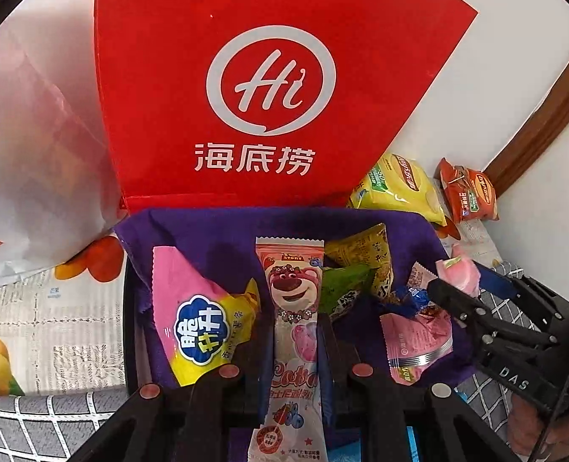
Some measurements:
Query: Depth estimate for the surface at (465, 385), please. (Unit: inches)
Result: 8.1 inches.
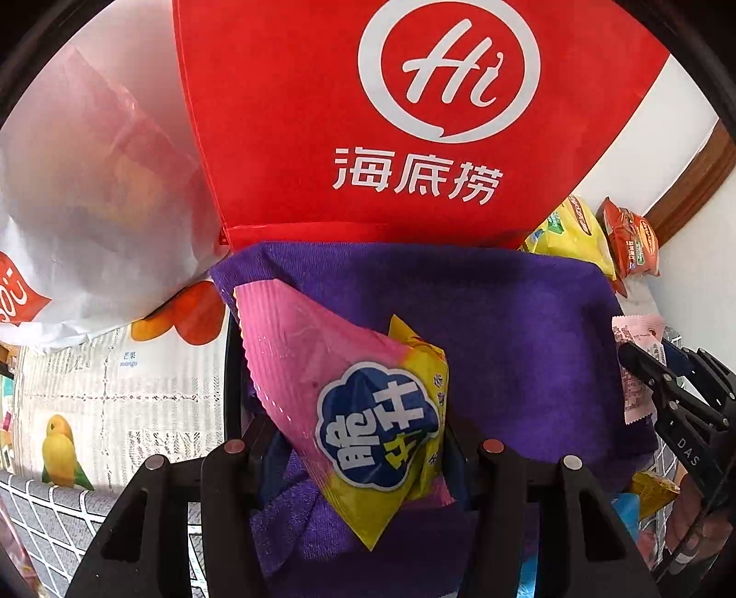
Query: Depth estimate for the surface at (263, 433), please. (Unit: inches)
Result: 3.2 inches.
